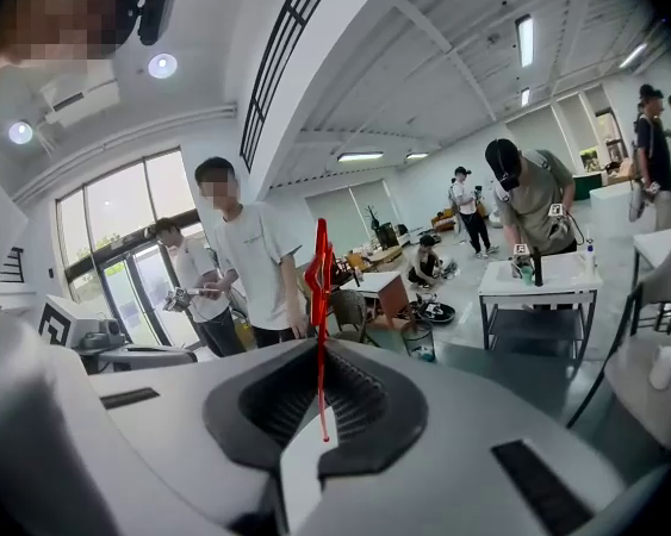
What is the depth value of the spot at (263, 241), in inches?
34.6

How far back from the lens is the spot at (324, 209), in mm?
4716

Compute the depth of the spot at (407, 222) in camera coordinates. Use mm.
5846

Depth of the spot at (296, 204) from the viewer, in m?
4.250

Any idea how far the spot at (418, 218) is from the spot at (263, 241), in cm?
582.1

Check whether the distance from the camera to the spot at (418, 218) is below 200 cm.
no

